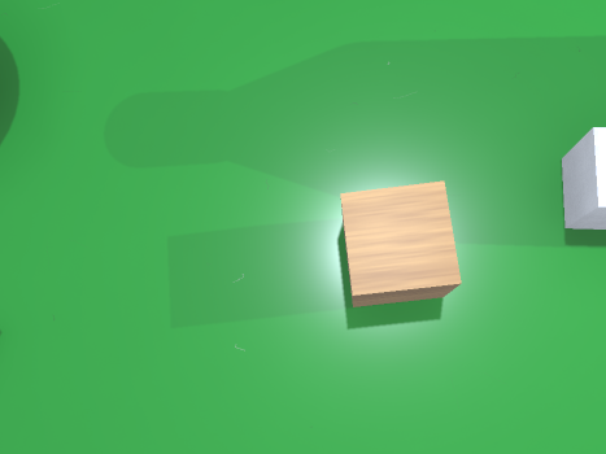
Give the depth of the block at 400,244 relative to the camera.
~7.8 inches
Which one is closer to the lens, the point at 601,61 or the point at 515,444, in this image?
the point at 515,444
Work out how far the point at 601,61 is from the block at 400,244.
~5.8 inches
Distance of the point at 114,49 from the lens?
~11.0 inches
What depth would a depth sensor at the camera report for the point at 94,409?
~9.1 inches
distance from camera to the point at 201,304?
~9.5 inches
Please tell me the depth of the point at 18,68 as seen from the camera.
~11.2 inches
camera to the point at 65,196 distance pls
~10.3 inches
